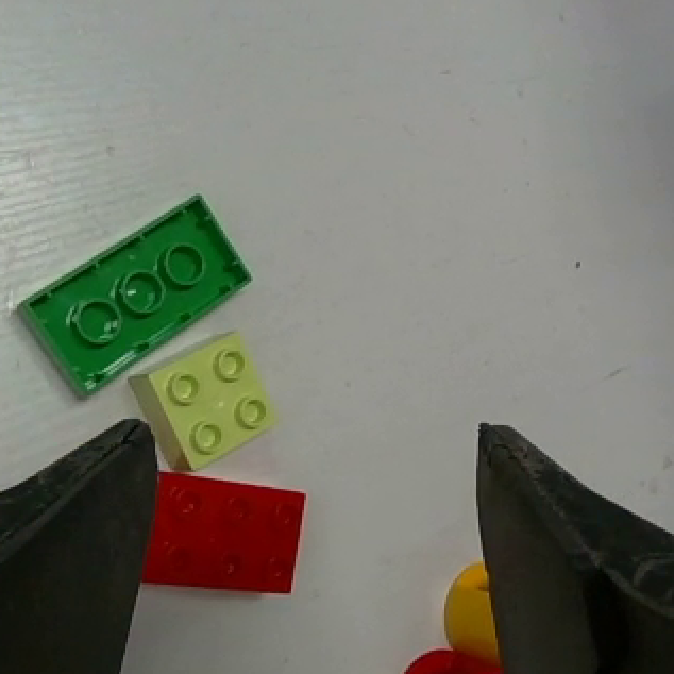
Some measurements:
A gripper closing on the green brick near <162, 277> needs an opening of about 3.1 cm.
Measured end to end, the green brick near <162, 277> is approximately 6.5 cm.
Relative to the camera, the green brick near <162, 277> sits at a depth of 25.4 cm.
